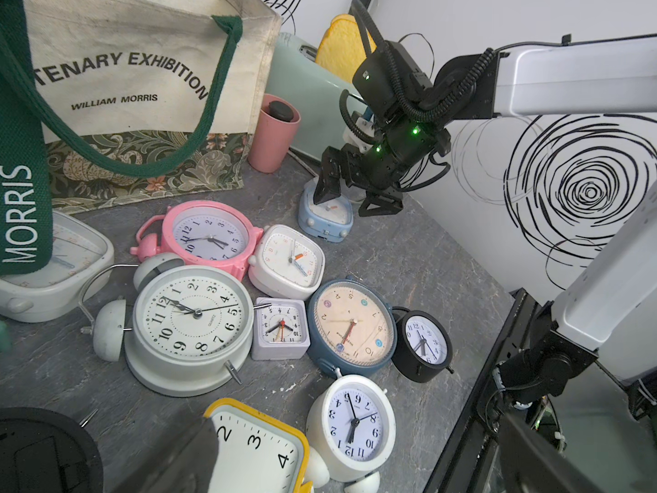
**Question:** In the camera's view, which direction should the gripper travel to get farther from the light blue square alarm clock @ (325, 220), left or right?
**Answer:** Right.

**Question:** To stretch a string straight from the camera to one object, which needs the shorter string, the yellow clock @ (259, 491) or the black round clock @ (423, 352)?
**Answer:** The yellow clock.

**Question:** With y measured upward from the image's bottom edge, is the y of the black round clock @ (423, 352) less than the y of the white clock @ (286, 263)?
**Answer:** Yes.

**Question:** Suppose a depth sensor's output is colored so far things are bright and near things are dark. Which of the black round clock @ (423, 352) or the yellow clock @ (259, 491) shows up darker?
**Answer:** The yellow clock.

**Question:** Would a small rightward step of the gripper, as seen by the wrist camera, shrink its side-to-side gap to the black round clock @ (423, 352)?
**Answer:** Yes.

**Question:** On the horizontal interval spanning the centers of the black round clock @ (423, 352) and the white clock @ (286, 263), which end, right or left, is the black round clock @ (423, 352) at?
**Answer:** Right.

